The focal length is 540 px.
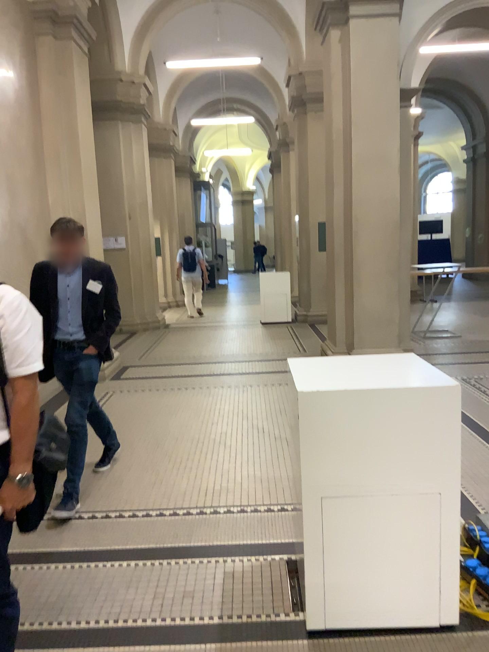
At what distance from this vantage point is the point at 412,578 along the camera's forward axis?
6.95ft

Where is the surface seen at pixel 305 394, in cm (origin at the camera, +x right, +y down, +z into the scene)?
(24, 29, 206)

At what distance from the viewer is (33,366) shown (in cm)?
174

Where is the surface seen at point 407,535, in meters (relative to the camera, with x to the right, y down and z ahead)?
(0.63, 0.83, 2.10)

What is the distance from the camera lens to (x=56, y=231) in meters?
3.24

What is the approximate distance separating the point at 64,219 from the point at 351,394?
217 centimetres

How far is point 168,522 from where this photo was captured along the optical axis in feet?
10.0

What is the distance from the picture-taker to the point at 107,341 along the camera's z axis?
3525 mm

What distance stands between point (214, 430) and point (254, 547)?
1.75m

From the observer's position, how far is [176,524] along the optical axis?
3.03m

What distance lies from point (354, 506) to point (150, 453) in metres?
2.28

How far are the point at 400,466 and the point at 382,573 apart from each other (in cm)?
44

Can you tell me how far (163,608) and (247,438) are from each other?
2.01m

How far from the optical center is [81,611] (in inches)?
91.8

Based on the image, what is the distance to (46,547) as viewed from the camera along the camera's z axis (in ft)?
9.22

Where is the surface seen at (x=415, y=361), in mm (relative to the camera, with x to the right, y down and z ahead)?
(735, 183, 2328)

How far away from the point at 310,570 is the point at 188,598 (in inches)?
24.0

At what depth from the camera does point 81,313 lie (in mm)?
3451
